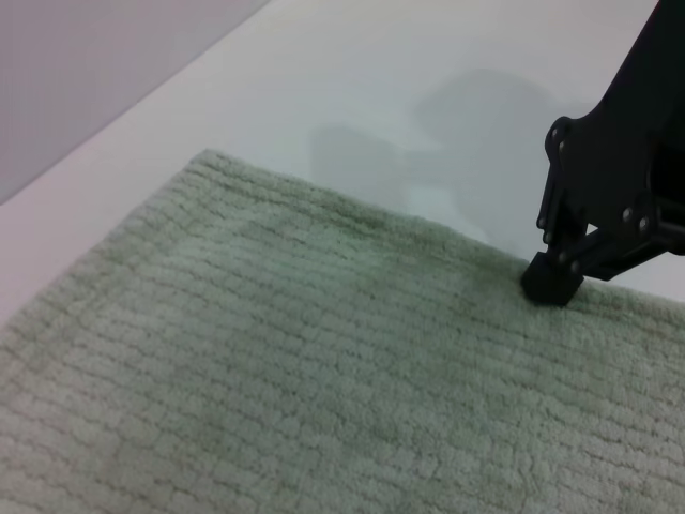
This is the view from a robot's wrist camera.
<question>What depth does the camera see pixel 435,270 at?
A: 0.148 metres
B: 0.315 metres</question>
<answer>B</answer>
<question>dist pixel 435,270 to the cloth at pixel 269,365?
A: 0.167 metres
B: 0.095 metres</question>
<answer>B</answer>
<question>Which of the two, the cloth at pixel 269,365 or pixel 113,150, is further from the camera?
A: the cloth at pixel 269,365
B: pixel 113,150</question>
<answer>B</answer>
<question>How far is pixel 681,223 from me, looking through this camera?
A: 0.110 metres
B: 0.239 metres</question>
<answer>B</answer>
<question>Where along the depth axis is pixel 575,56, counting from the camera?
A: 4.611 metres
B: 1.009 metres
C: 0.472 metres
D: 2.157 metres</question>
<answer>C</answer>
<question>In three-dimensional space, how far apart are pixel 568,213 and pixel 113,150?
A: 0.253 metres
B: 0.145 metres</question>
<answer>A</answer>
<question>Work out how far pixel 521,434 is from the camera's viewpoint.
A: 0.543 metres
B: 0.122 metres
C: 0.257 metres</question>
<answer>C</answer>
